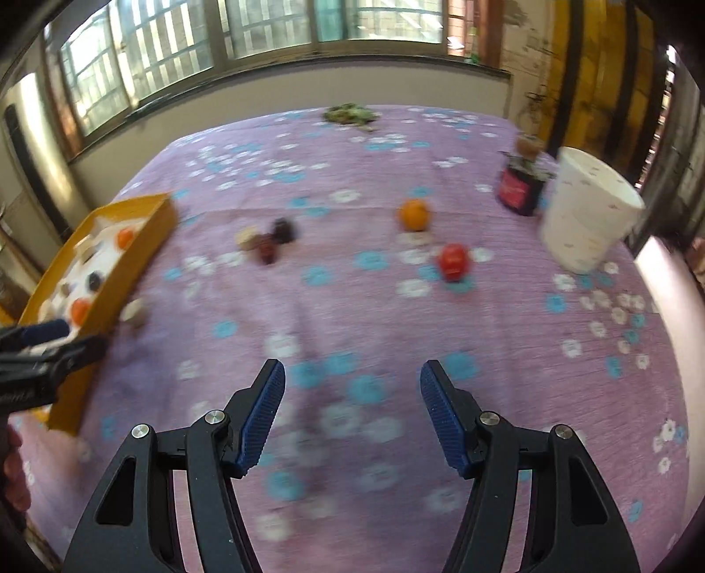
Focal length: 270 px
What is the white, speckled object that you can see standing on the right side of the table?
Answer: It is a white cup-like container with small marks on it.
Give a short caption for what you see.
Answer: Small items on a floral-covered table
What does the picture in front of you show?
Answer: Black gripper fingers reach over a table with a purple floral cloth, which holds small round objects, a yellow-edged tray, a white container and some greenery near a row of windows.
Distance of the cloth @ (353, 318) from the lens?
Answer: 19.8 centimeters
